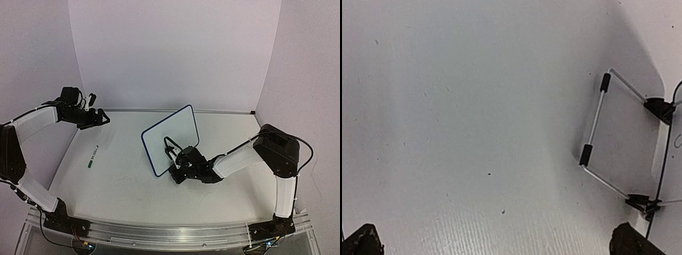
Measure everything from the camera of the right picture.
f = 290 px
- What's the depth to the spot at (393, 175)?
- The depth of the spot at (393, 175) is 0.26 m.
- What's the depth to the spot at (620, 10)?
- The depth of the spot at (620, 10) is 0.46 m.
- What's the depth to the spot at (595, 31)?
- The depth of the spot at (595, 31) is 0.42 m.
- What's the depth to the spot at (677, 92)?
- The depth of the spot at (677, 92) is 0.41 m.
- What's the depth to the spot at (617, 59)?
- The depth of the spot at (617, 59) is 0.42 m.
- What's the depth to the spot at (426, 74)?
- The depth of the spot at (426, 74) is 0.29 m.
